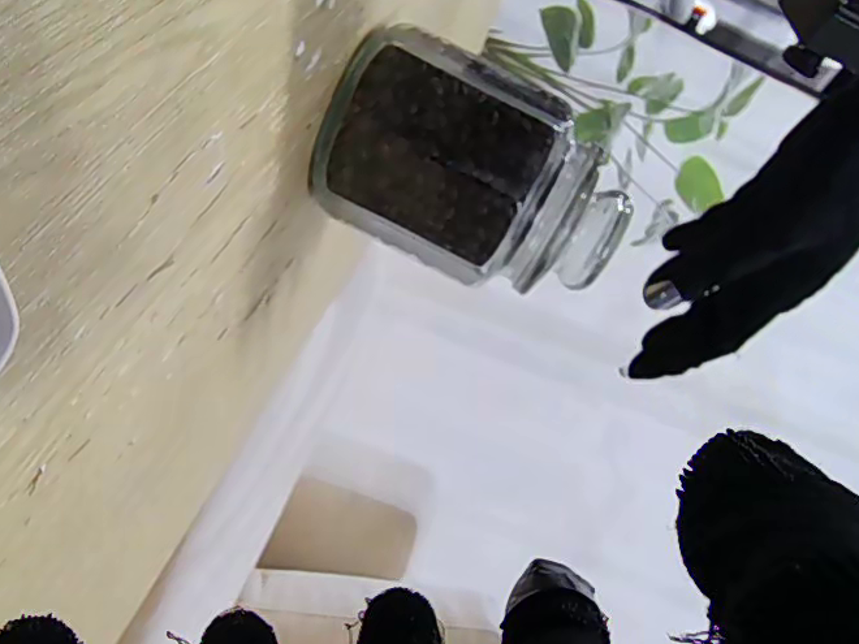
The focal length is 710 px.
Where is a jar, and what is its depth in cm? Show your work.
Location: (454, 171)
Opposite edges: (427, 263), (521, 82)
Span in the image = √((521 - 427)² + (263 - 82)²) = 204 px
Real span ≈ 10.4 cm
Distance from the camera = focal length × real span / span in the image = 710 × 10.4 / 204 = 36.2 cm
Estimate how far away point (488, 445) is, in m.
0.683
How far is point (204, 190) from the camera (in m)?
0.276
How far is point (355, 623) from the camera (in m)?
0.578
